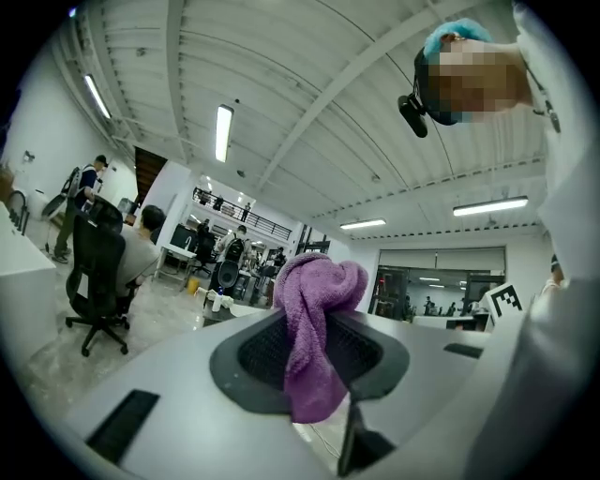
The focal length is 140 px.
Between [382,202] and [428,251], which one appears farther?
[428,251]

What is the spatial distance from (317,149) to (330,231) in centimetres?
300.2

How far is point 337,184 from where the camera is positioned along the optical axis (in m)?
2.502

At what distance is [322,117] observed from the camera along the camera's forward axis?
1.348m

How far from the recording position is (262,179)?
2749mm

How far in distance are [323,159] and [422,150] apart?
1376mm

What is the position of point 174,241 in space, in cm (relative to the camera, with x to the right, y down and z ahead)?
(-301.0, 3.7, 269.5)

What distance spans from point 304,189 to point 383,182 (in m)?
1.624

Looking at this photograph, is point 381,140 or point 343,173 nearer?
point 381,140

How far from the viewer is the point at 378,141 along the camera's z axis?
141.1 centimetres

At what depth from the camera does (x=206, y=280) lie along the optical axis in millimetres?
2919

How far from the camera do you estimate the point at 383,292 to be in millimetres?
3851

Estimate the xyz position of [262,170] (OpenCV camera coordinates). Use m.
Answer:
(-0.805, -1.430, 2.682)

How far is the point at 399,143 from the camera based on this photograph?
51.91 inches

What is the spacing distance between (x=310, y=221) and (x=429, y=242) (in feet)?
11.133

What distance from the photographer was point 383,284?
3.916 m

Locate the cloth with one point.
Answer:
(314, 328)

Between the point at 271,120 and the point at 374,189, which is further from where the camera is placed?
the point at 374,189
